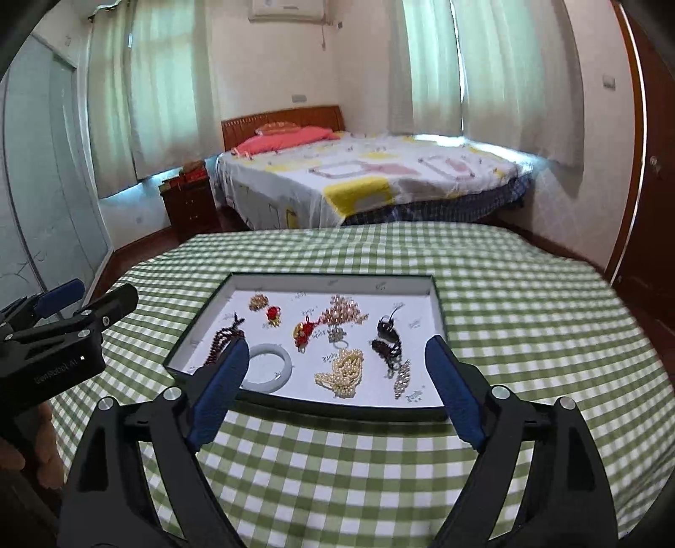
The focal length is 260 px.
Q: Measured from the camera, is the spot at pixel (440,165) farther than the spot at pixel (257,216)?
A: no
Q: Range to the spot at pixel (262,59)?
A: 193.6 cm
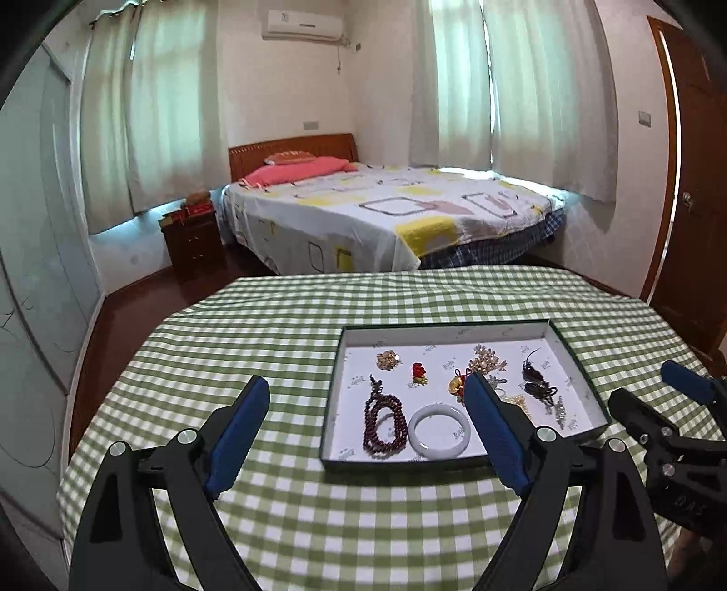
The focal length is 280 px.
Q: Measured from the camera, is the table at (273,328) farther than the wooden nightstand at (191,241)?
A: no
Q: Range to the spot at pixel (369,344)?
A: 40.7 cm
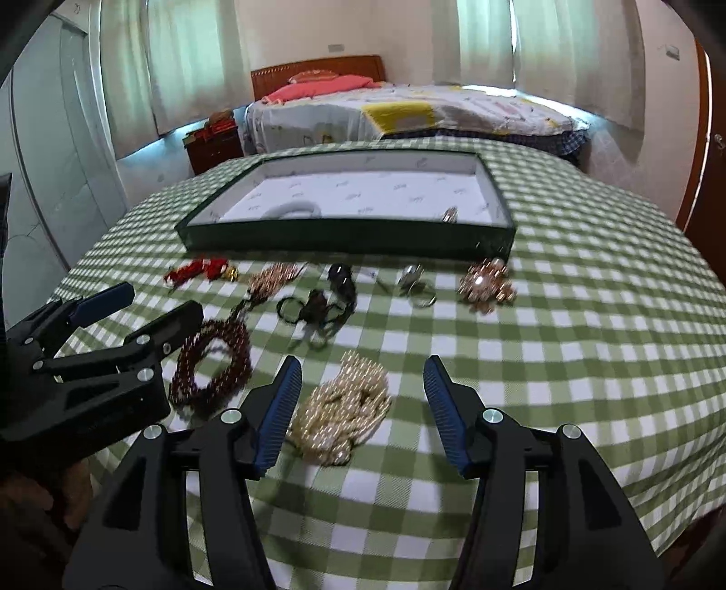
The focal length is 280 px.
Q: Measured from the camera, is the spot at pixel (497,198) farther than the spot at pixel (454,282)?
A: yes
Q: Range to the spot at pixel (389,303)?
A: 18.6 cm
